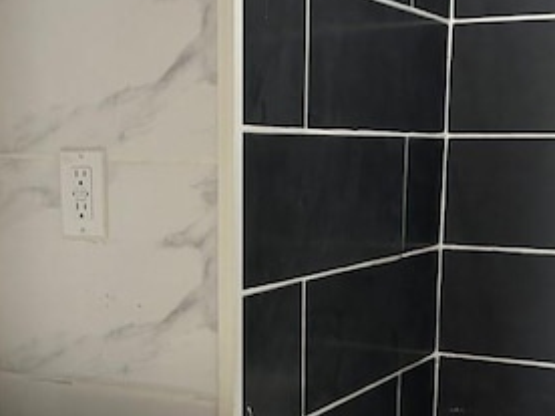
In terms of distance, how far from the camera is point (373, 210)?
1.62 metres

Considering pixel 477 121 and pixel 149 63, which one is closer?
pixel 149 63

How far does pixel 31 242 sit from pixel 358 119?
0.53 m

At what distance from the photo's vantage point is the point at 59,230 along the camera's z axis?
1348 millimetres

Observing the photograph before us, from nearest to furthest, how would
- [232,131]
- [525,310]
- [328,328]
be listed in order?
1. [232,131]
2. [328,328]
3. [525,310]

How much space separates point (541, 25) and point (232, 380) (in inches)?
38.2

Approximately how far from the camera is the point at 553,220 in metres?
1.83

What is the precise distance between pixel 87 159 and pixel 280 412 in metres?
0.43

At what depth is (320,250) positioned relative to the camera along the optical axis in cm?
145

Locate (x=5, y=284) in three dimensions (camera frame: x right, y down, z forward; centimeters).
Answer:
(-39, 11, 140)

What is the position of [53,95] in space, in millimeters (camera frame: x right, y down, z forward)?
(-302, -151, 1347)

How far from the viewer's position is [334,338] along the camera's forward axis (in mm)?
1504

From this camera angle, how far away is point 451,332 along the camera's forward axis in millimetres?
1927

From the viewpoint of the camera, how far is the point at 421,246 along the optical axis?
1843 mm

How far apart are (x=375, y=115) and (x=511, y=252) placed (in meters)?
0.44

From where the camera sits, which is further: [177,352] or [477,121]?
[477,121]

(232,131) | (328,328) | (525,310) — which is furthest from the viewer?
(525,310)

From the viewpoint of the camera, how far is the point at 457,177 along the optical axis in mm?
1918

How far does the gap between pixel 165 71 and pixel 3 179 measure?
0.30m

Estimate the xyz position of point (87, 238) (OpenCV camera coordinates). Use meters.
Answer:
(-0.25, 0.04, 1.33)

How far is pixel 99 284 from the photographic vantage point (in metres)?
1.32

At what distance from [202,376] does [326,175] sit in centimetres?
37

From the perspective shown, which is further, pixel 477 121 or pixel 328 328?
pixel 477 121
